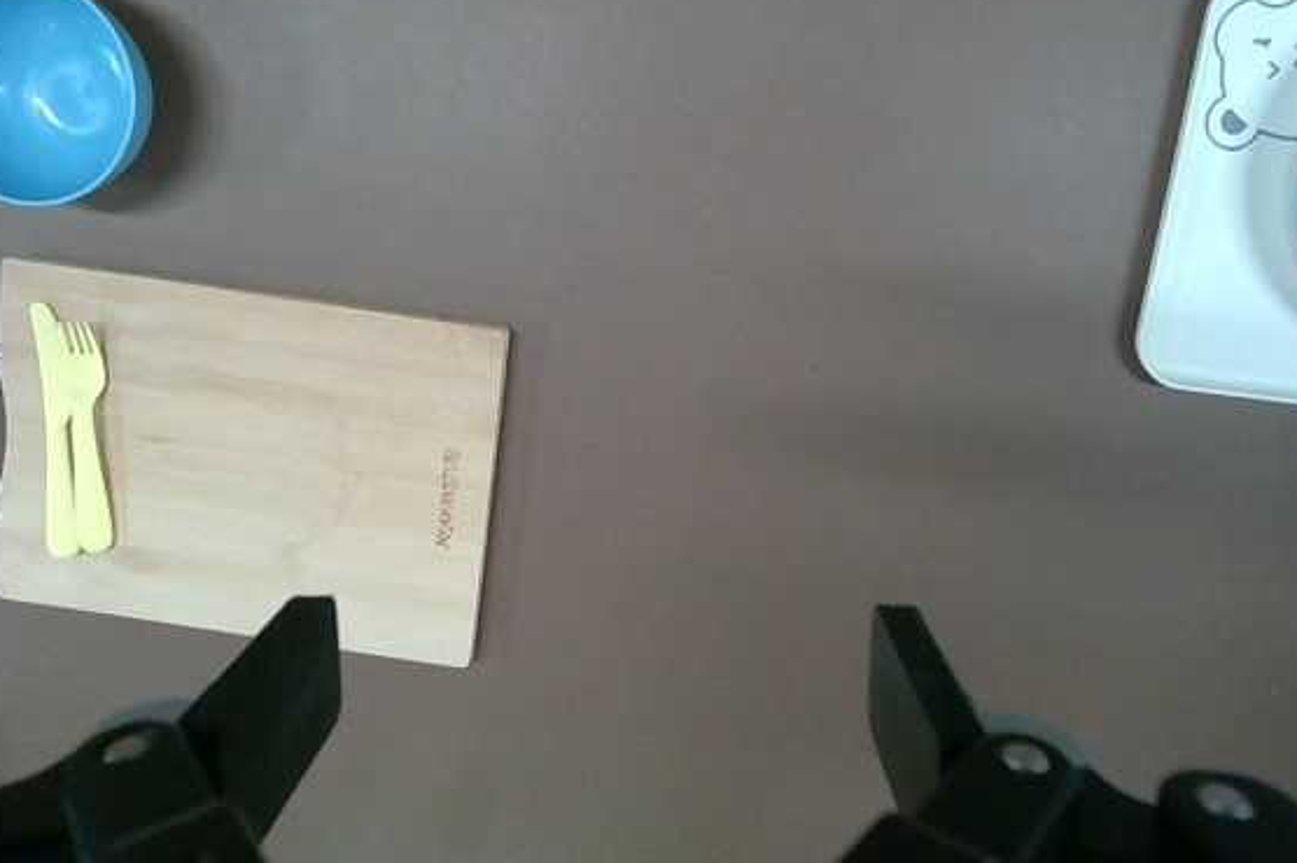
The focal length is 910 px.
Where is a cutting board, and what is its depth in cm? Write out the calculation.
Position in the image: (299, 444)
Opposite edges: (8, 429), (490, 498)
Apparent size = √((490 − 8)² + (498 − 429)²) = 487 px
True size ≈ 32.6 cm
Depth = focal length × true size ÷ apparent size = 910 × 32.6 ÷ 487 = 60.9 cm
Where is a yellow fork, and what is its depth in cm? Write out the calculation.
Position in the image: (87, 367)
Opposite edges: (82, 323), (97, 552)
Apparent size = √((97 − 82)² + (552 − 323)²) = 229 px
True size ≈ 15.5 cm
Depth = focal length × true size ÷ apparent size = 910 × 15.5 ÷ 229 = 61.6 cm
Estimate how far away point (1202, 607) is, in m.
0.618
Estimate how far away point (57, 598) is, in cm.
61.9
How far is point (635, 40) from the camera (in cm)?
56.3
